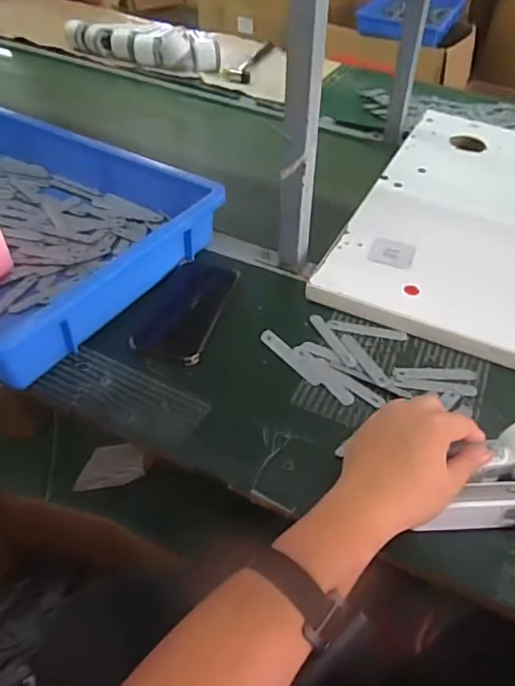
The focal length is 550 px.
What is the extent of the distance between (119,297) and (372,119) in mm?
760

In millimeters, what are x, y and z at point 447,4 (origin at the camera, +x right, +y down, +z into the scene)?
(797, -1419, 2300)

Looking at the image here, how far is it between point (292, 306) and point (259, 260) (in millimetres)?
102

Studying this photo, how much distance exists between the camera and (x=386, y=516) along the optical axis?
0.398m

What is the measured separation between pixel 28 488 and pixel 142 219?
840 mm

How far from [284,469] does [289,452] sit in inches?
0.70

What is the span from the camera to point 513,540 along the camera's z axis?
0.468 m

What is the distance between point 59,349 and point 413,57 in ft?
2.418

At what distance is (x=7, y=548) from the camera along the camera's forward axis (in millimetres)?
879

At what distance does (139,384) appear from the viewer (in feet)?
1.947

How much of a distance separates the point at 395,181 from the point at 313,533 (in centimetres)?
62.3

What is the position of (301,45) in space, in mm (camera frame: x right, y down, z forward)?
(43, -290, 542)

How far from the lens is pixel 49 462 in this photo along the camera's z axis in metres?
1.351

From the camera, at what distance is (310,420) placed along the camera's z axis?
1.831ft

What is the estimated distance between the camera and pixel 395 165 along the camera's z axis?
2.927 ft

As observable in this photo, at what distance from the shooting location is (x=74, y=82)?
1292mm

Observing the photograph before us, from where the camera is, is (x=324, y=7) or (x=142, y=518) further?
(x=142, y=518)

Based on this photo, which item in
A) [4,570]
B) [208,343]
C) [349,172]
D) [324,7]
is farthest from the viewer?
[349,172]

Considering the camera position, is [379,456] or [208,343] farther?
[208,343]

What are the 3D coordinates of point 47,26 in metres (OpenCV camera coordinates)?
(-0.594, -0.898, 1.631)

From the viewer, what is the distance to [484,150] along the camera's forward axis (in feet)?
3.110

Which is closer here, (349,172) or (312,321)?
(312,321)

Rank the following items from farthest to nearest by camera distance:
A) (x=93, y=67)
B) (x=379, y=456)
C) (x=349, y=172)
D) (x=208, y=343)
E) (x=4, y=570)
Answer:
(x=93, y=67) → (x=349, y=172) → (x=4, y=570) → (x=208, y=343) → (x=379, y=456)
